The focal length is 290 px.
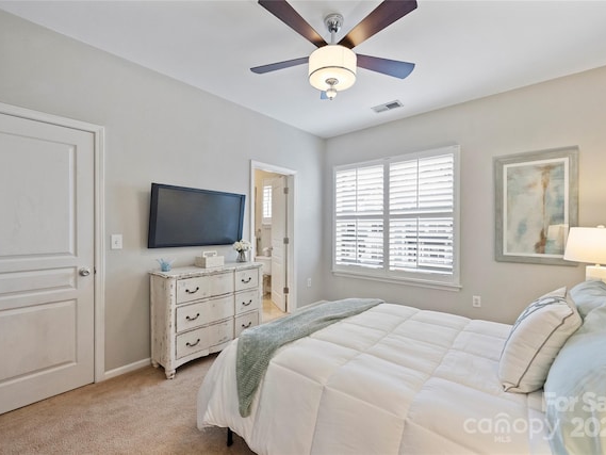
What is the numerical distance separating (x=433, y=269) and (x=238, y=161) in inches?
110

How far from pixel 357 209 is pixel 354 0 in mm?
2840

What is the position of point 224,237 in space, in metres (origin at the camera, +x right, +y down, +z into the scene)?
(-0.91, 0.11, 3.42)

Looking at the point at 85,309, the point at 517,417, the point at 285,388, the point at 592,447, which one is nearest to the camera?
the point at 592,447

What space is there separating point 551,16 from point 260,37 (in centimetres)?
212

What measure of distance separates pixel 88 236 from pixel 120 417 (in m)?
1.41

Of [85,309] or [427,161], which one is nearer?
[85,309]

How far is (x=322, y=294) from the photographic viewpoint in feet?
15.8

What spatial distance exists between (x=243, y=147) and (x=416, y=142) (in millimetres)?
2260

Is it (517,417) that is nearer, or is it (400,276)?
(517,417)

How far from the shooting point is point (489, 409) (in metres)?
1.06

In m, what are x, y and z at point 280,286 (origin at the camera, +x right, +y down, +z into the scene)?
(-0.34, 0.92, 4.60)

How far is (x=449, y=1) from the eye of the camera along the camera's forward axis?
191 centimetres

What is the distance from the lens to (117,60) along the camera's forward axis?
264 cm

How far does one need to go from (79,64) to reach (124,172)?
0.89 meters

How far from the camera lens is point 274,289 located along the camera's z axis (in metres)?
4.86

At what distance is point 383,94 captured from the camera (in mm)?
3232

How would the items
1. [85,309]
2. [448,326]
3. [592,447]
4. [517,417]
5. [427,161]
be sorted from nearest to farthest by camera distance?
1. [592,447]
2. [517,417]
3. [448,326]
4. [85,309]
5. [427,161]

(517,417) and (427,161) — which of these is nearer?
(517,417)

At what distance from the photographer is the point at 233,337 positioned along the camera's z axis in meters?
3.12

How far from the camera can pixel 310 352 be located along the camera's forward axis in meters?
1.55

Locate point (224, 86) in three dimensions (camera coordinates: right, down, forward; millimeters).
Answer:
(-836, -1498, 3148)

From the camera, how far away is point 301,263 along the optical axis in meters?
4.50
